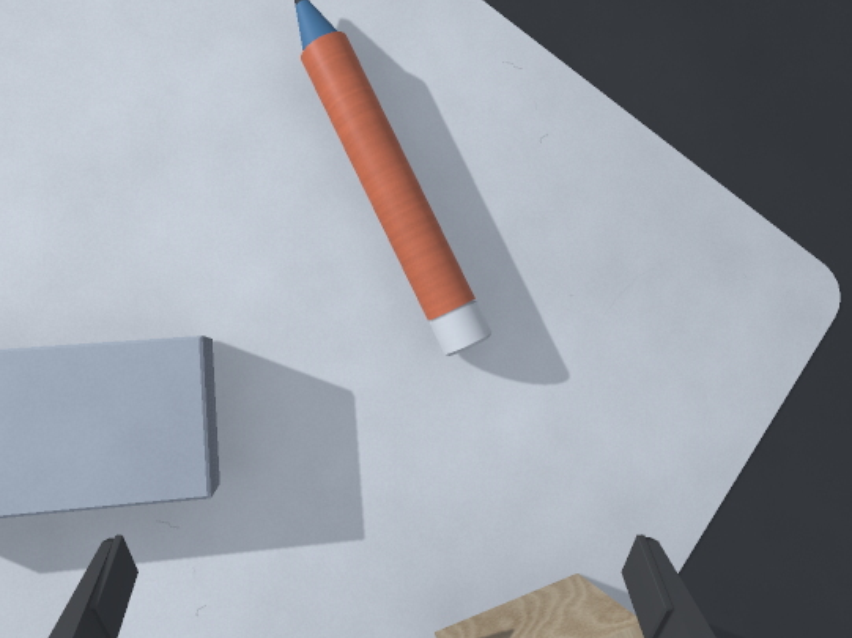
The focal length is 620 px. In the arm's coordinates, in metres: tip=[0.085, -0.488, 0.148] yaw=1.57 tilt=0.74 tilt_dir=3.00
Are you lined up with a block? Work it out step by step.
Block: pixel (33, 430)
Going straight down, the gripper lands at: (350, 490)
Gap right in the picture ≈ -0.085 m
Gap up in the picture ≈ 0.021 m
Picture right, in the arm's axes = (cos(yaw), sin(yaw)) = (cos(1.57), sin(1.57)) = (0.001, 1.000)
Picture up, in the arm's axes = (-sin(yaw), cos(yaw)) = (-1.000, 0.001)
Move = gap right * picture right + gap up * picture up = -0.085 * (0.001, 1.000) + 0.021 * (-1.000, 0.001) = (-0.021, -0.085) m
Target = tip + move = (0.085, -0.488) + (-0.021, -0.085) = (0.064, -0.573) m
Length of the move = sqrt((-0.021)^2 + (-0.085)^2) = 0.088 m
Lined up (within 0.02 m)? 0.088 >= 0.02, so no
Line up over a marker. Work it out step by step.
Marker: pixel (389, 181)
Going straight down, the gripper lands at: (350, 490)
Gap right in the picture ≈ 0.011 m
Gap up in the picture ≈ 0.092 m
Picture right, in the arm's axes = (cos(yaw), sin(yaw)) = (cos(1.57), sin(1.57)) = (0.001, 1.000)
Picture up, in the arm's axes = (-sin(yaw), cos(yaw)) = (-1.000, 0.001)
Move = gap right * picture right + gap up * picture up = 0.011 * (0.001, 1.000) + 0.092 * (-1.000, 0.001) = (-0.092, 0.011) m
Target = tip + move = (0.085, -0.488) + (-0.092, 0.011) = (-0.007, -0.477) m
Length of the move = sqrt((-0.092)^2 + 0.011^2) = 0.093 m
Lined up already (within 0.02 m)? 0.093 >= 0.02, so no
